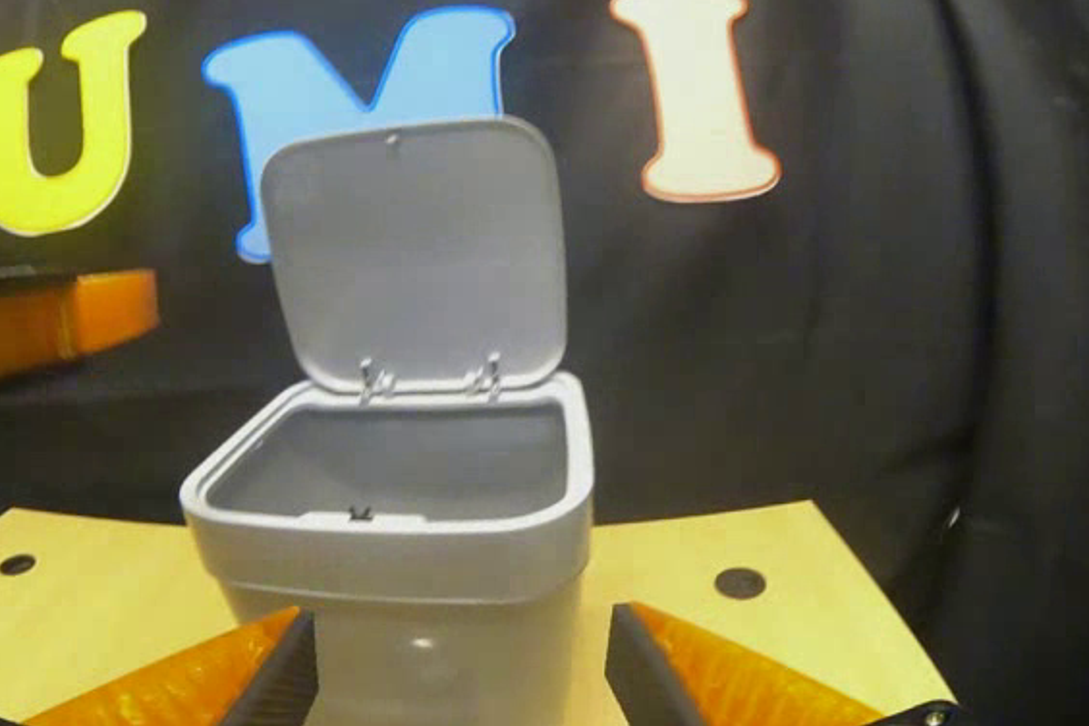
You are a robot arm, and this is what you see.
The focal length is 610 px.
> If the photo were rotated 180 degrees, which side would the white desktop bin at (302, 501) end up on, right or left?
1. right
2. left
1. right
> Should a person facing the camera turn left to look at the white desktop bin at (302, 501)?
1. yes
2. no
2. no
